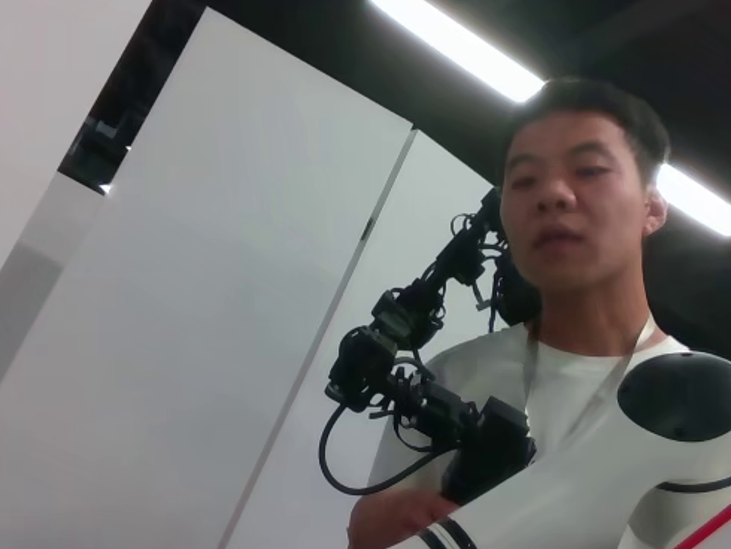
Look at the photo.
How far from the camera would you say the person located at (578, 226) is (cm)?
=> The depth is 85.7 cm.
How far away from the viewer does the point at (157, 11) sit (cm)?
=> 495.2 cm.
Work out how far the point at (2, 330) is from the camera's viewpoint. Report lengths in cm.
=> Estimated at 269.1 cm.
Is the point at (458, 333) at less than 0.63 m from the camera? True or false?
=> False.
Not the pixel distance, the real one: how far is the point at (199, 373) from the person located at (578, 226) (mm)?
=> 660 mm
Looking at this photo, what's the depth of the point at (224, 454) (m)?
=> Its depth is about 1.314 m.
